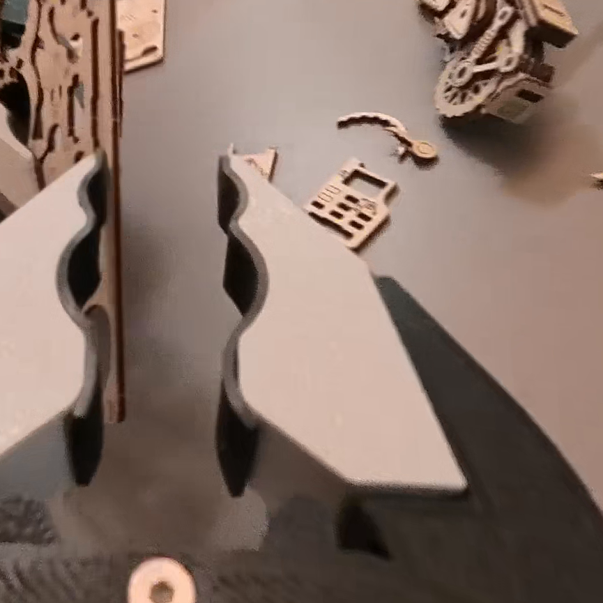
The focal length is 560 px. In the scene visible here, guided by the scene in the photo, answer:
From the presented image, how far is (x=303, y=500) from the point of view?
6.6 cm

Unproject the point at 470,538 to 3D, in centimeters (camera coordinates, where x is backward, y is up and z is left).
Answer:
(-6.9, -2.3, -1.5)

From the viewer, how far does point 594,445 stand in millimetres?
172

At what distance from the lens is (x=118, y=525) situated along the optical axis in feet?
0.575

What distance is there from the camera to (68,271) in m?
0.089

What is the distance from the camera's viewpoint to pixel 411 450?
2.97 inches

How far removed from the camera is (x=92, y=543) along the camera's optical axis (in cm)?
17.3

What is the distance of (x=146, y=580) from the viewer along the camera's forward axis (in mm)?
55

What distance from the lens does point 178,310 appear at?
0.211 m

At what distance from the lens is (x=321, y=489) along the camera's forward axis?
7.2cm
